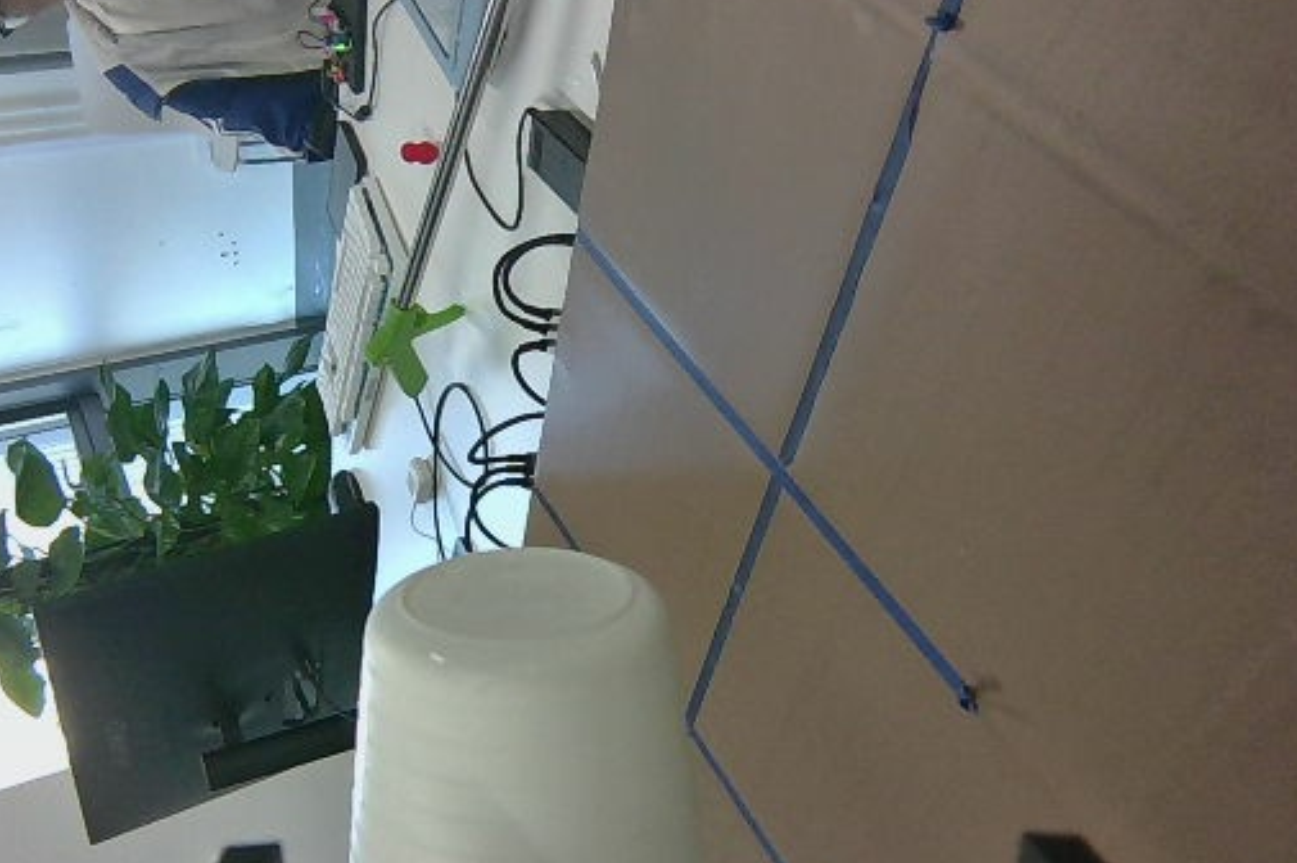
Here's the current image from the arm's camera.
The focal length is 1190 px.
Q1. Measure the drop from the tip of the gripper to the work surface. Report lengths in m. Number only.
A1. 0.305

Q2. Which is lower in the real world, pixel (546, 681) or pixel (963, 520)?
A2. pixel (963, 520)

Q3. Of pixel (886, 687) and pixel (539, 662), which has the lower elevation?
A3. pixel (886, 687)

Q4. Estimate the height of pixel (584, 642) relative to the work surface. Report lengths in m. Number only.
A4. 0.289

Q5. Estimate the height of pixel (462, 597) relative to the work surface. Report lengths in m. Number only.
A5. 0.300

